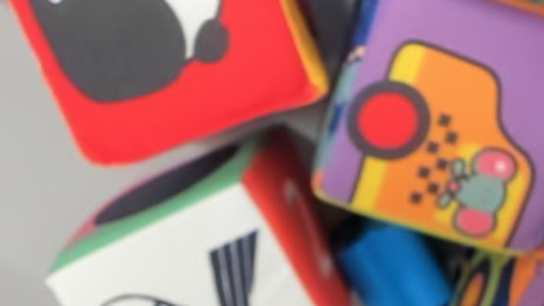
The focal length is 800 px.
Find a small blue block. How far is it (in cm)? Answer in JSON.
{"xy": [390, 268], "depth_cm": 31.8}
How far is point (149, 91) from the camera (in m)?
0.249
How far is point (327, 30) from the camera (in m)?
0.320
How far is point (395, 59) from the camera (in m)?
0.245
